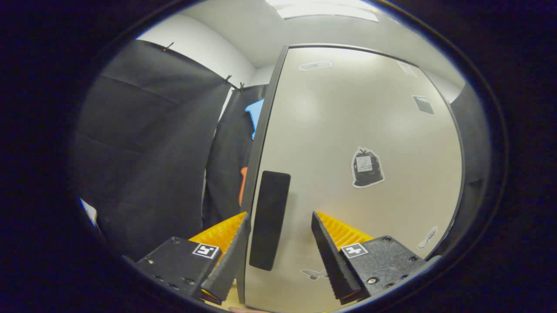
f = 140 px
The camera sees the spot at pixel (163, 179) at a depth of 422 millimeters.
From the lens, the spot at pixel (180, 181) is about 488 millimeters away.
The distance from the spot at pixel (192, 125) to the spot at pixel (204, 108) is 107 millimeters.
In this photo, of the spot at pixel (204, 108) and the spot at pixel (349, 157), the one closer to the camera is the spot at pixel (349, 157).
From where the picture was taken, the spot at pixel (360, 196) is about 121 millimeters away.
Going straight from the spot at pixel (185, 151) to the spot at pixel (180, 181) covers 148 millimeters.
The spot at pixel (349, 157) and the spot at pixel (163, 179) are 635 millimeters apart.
